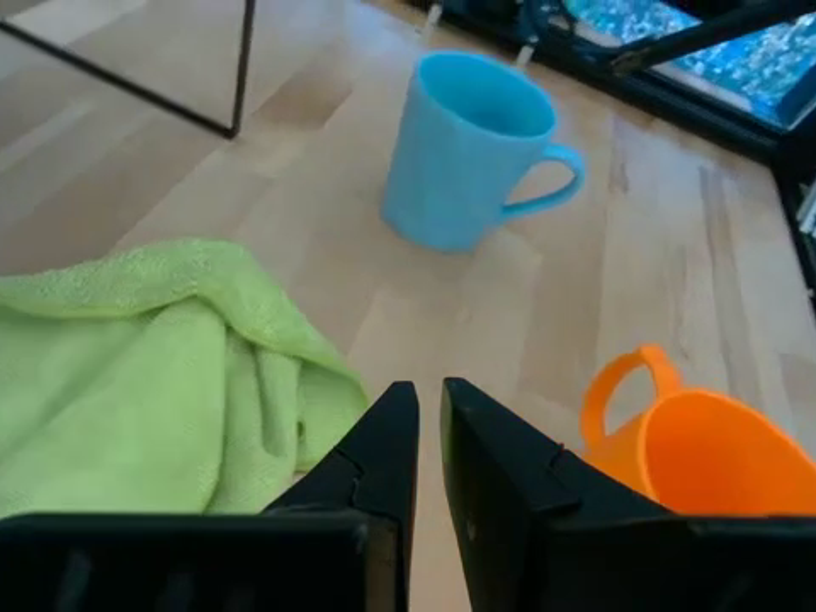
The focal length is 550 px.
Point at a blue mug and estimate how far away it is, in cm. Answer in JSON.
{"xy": [471, 145], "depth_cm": 29.5}
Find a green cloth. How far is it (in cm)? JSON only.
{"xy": [107, 374], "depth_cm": 22.8}
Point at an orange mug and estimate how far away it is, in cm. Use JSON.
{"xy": [701, 459], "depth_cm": 23.2}
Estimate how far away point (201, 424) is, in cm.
22.1
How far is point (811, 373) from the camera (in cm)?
39.6
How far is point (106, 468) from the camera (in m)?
0.202
